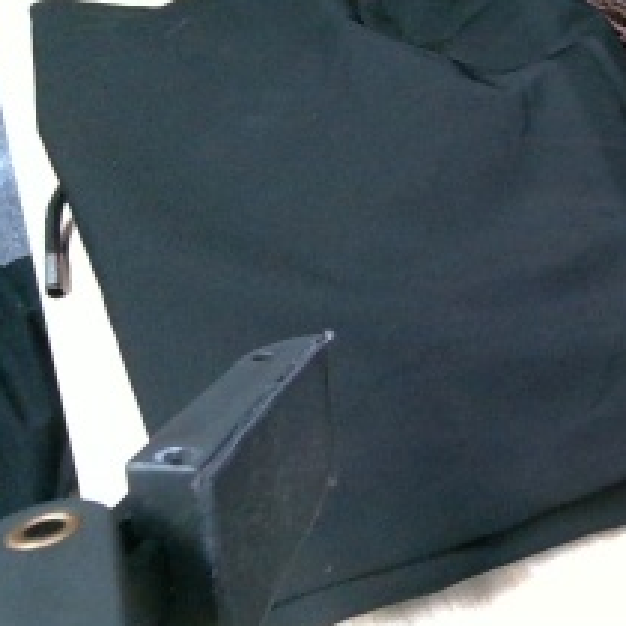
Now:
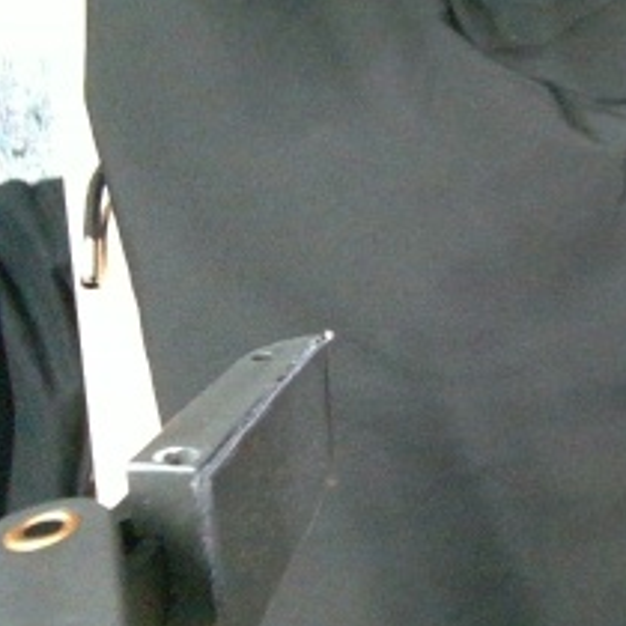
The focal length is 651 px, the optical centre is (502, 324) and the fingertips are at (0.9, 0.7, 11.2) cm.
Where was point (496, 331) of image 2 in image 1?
[430, 248]
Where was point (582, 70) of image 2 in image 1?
[481, 51]
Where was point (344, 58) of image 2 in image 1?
[270, 64]
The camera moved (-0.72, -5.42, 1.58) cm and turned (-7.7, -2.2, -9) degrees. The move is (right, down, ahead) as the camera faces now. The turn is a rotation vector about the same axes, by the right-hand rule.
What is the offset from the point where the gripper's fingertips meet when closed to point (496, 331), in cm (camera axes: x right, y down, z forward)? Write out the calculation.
In image 1: (430, 248)
Lens distortion: small
With the camera's turn undone = (430, 248) rotated by (7.7, 2.2, 9) degrees = (474, 149)
Disparity in y = 149 - 331 = -182 px
Pixels from centre = 149 - 324 = -175 px
Depth = (focal length * move down - pixels from centre * move ahead) / disparity = (651 * (-5.42) - (-175) * 1.58) / (-182) = (-3528.42 - (-276.5)) / (-182) = -3251.92 / (-182) = 17.9 cm
Right of the camera = (x - centre x) * depth / focal length = (496 - 502) * 17.9 / 651 = -0.2 cm
Down from the camera = (y - centre y) * depth / focal length = (331 - 324) * 17.9 / 651 = 0.2 cm
Offset = (right, down, depth) - fingertips = (-0.2, 0.2, 17.9) - (0.9, 0.7, 11.2) = (-1.1, -0.5, 6.7) cm
If I closed now, would that point be between the fingertips? no
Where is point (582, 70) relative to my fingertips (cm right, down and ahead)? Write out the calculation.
In image 1: (481, 51)
Lens distortion: small
With the camera's turn undone = (481, 51) rotated by (7.7, 2.2, 9) degrees = (559, -57)
Disparity in y = -57 - 70 = -127 px
Pixels from centre = -57 - 324 = -381 px
Depth = (focal length * move down - pixels from centre * move ahead) / disparity = (651 * (-5.42) - (-381) * 1.58) / (-127) = (-3528.42 - (-601.98)) / (-127) = -2926.44 / (-127) = 23.0 cm
Right of the camera = (x - centre x) * depth / focal length = (582 - 502) * 23.0 / 651 = 2.8 cm
Down from the camera = (y - centre y) * depth / focal length = (70 - 324) * 23.0 / 651 = -9.0 cm
Offset = (right, down, depth) - fingertips = (2.8, -9.0, 23.0) - (0.9, 0.7, 11.2) = (1.9, -9.7, 11.8) cm
If I closed now, would that point be between the fingertips? no
